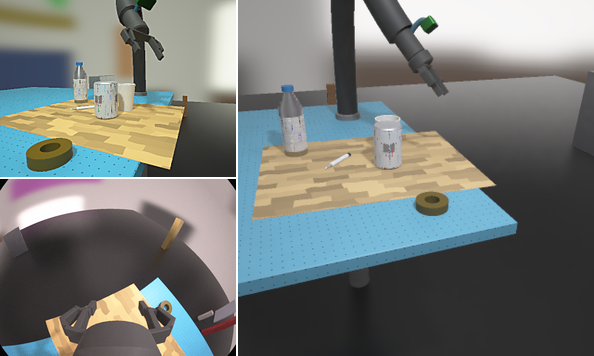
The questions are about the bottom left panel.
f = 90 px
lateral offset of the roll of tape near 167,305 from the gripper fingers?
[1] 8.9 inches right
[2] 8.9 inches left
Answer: [1]
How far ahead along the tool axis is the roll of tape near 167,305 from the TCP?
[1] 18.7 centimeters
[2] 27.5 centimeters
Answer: [1]
